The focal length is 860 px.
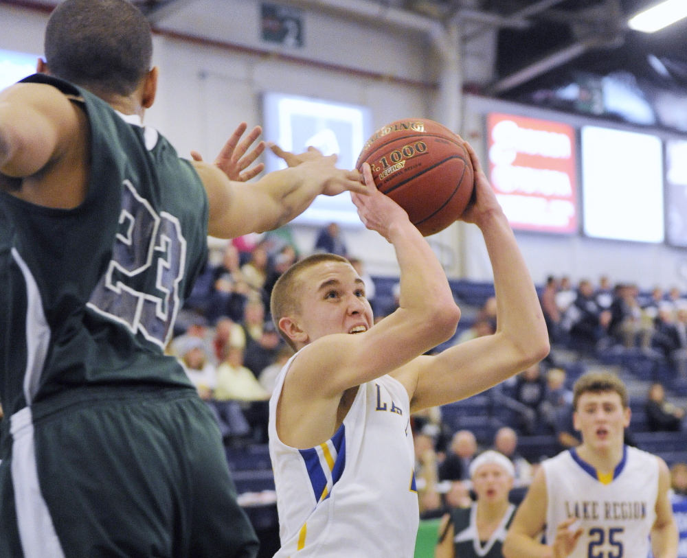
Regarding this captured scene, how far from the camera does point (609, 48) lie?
1730cm

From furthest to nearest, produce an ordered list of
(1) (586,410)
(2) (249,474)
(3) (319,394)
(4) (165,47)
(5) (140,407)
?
(4) (165,47), (2) (249,474), (1) (586,410), (3) (319,394), (5) (140,407)

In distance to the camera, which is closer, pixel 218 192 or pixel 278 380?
pixel 218 192

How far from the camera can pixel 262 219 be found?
7.34ft

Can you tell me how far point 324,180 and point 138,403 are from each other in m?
1.00

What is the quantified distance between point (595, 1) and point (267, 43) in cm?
640

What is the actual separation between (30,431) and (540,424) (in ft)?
37.3

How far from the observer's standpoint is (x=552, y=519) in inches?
187

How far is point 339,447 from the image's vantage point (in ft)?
8.48

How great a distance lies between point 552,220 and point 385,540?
16.4 metres

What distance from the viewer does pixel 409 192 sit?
9.34 feet

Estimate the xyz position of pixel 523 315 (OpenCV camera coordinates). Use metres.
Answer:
(0.62, 0.13, 2.98)

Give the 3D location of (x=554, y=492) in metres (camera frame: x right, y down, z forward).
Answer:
(1.16, 1.18, 4.76)

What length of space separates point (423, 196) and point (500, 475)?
335 centimetres

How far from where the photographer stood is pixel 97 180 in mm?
1679

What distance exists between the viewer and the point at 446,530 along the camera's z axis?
19.0ft

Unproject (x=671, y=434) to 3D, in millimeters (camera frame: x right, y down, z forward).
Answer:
(5033, 2392, 13234)

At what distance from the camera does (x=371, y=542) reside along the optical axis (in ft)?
8.06

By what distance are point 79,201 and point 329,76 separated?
1497 centimetres

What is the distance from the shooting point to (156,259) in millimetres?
1832

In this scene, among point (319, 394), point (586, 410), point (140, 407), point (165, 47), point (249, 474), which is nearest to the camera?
point (140, 407)

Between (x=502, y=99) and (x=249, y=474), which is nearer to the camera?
(x=249, y=474)

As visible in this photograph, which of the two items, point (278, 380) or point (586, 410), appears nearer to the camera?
point (278, 380)
